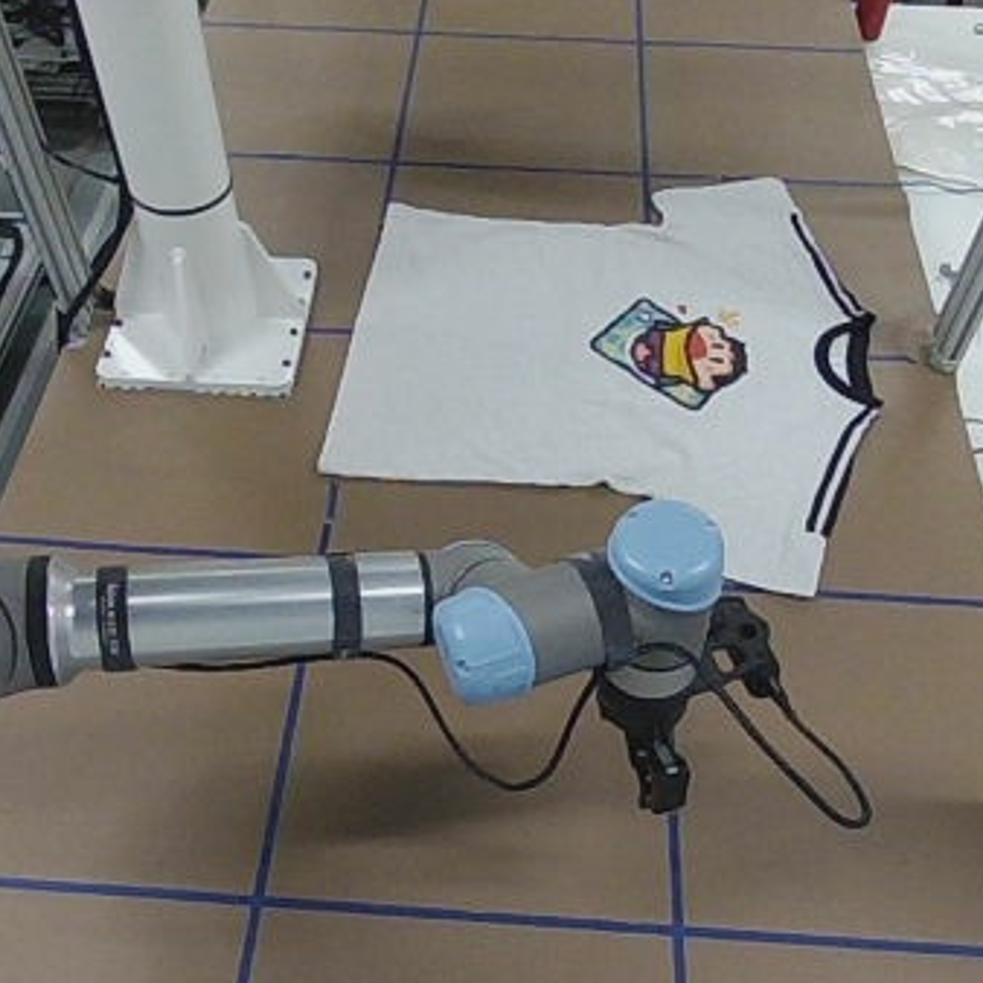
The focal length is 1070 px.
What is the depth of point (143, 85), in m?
1.142
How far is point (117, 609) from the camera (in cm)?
75.1
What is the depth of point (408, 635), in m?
0.805
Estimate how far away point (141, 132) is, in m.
1.191
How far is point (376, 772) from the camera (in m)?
1.101
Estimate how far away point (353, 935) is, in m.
1.007
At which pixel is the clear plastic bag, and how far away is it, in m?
(949, 117), 1.971 m
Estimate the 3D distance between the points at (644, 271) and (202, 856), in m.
1.026
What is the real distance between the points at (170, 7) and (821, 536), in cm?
91.7
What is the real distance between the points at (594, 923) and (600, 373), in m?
0.741
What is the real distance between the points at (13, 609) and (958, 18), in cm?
230.4
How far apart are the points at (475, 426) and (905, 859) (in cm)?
71.2
